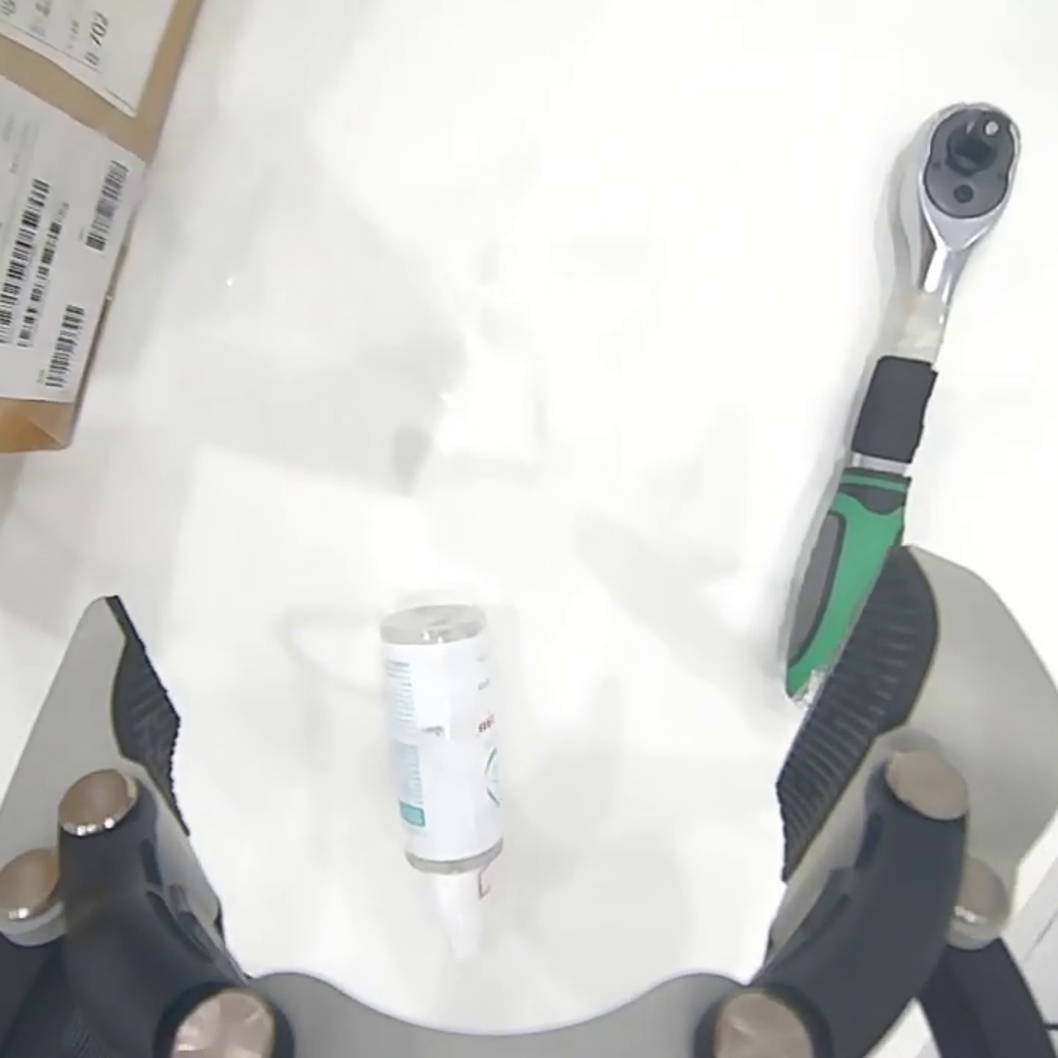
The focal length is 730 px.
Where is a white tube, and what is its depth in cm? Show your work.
Pixel: (444, 737)
Endpoints: (432, 606), (461, 955)
Span in pixels = √((461 − 432)² + (955 − 606)²) = 350 px
Actual span ≈ 14.0 cm
Distance from the camera = focal length × actual span / span in pixels = 730 × 14.0 / 350 = 29.2 cm
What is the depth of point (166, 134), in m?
0.274
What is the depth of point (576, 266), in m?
0.259
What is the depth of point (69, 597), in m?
0.315
